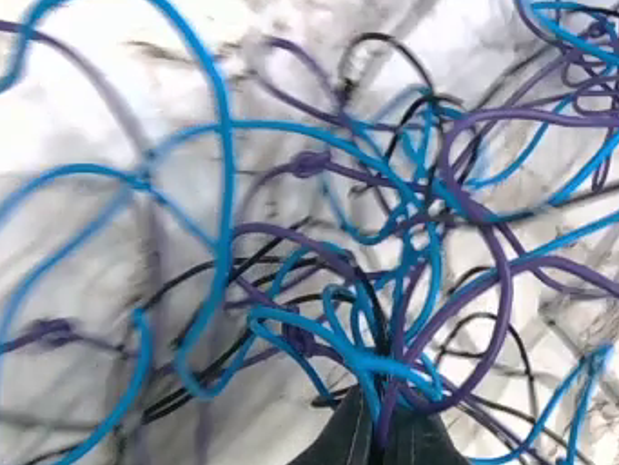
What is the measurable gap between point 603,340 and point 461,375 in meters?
0.078

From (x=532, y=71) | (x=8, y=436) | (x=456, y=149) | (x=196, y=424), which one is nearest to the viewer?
(x=8, y=436)

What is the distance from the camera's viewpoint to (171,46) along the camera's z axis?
178 millimetres

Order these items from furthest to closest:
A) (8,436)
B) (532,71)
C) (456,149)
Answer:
1. (532,71)
2. (456,149)
3. (8,436)

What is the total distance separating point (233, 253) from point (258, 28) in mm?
57

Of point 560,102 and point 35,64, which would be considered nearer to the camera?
point 35,64

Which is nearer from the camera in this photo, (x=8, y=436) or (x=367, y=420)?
(x=367, y=420)

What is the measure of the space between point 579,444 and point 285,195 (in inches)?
6.10

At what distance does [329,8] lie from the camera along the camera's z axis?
20.0 centimetres

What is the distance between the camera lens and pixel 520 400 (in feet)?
0.782

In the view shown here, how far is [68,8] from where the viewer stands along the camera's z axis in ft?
0.546

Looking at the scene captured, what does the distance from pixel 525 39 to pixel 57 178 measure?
6.15 inches

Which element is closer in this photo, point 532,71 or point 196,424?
point 196,424

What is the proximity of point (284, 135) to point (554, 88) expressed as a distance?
10.9 centimetres

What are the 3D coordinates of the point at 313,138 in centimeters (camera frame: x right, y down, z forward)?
(0.2, -2.5, 19.6)

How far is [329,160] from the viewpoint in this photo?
19.8 cm

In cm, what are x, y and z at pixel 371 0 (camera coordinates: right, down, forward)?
(1.8, -6.4, 20.7)

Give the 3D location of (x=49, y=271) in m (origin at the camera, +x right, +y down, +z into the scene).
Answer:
(-0.055, 0.009, 0.163)

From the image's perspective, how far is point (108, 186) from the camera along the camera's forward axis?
0.556 ft

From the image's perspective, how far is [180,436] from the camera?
17.6 cm

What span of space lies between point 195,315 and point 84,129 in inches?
1.90

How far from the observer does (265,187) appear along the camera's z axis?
189 mm

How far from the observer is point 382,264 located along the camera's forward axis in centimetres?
20.7
